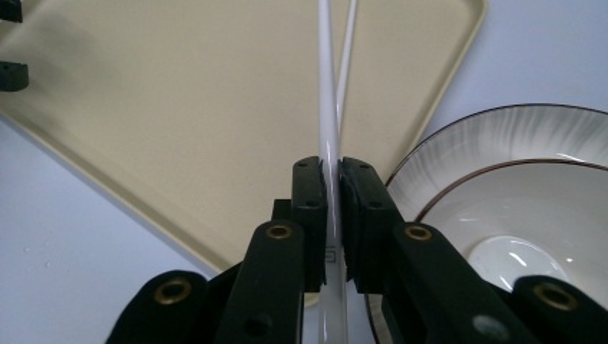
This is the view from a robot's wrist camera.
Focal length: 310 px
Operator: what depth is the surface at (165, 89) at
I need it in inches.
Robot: 10.6
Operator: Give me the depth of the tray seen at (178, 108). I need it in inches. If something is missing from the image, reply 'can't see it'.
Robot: 10.4
